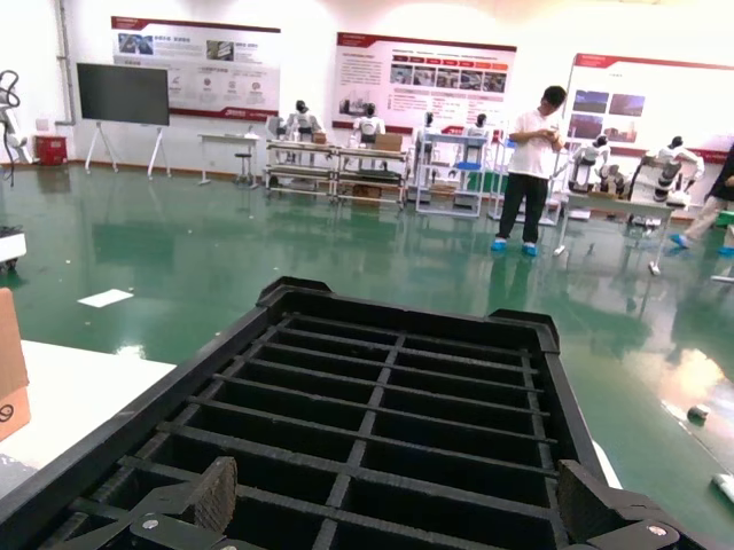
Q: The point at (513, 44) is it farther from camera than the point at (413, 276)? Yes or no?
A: yes
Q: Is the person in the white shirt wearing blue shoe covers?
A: Yes, the person in the white shirt is wearing blue shoe covers.
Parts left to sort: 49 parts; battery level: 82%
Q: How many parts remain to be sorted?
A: 49 parts
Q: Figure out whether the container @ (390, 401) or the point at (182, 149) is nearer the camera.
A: the container @ (390, 401)
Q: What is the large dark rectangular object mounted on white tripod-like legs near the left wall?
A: A display screen
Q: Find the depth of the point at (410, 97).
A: 21.1 feet
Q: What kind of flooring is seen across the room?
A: A glossy green floor
